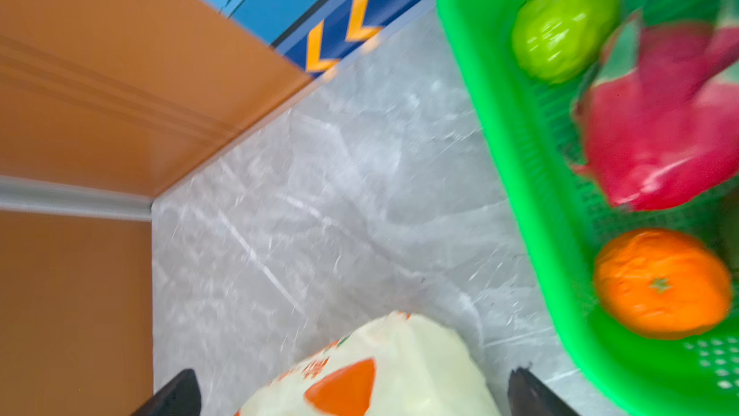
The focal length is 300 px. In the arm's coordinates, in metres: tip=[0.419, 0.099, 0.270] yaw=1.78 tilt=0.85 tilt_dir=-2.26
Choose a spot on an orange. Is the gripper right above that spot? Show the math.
Orange: pixel (663, 282)
Spot straight below the gripper: (503, 301)
Error right in the image ≈ 0.107 m
Error up in the image ≈ 0.022 m
Image right, in the arm's axes = (cos(yaw), sin(yaw)) = (cos(1.78), sin(1.78)) = (-0.208, 0.978)
Image up, in the arm's axes = (-sin(yaw), cos(yaw)) = (-0.978, -0.208)
Move = error right × image right + error up × image up = 0.107 × (-0.208, 0.978) + 0.022 × (-0.978, -0.208) = (-0.044, 0.100) m
Goal = tip + move = (0.419, 0.099) + (-0.044, 0.100) = (0.375, 0.199) m
Length of the move = √((-0.044)² + 0.100²) = 0.109 m
Lined up (within 0.02 m)? 0.109 ≥ 0.02, so no
